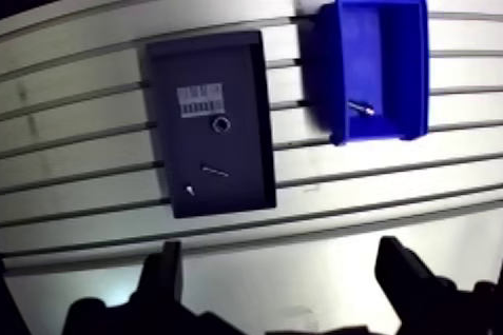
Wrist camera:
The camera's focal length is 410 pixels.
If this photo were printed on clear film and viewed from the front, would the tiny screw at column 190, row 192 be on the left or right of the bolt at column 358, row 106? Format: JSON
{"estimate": "left"}
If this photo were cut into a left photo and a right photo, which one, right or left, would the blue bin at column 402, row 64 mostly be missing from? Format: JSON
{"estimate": "left"}
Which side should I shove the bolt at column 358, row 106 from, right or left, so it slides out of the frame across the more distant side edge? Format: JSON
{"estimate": "right"}
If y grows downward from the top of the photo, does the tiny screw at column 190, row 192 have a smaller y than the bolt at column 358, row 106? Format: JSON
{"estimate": "no"}
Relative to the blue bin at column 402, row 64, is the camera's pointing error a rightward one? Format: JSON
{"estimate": "no"}
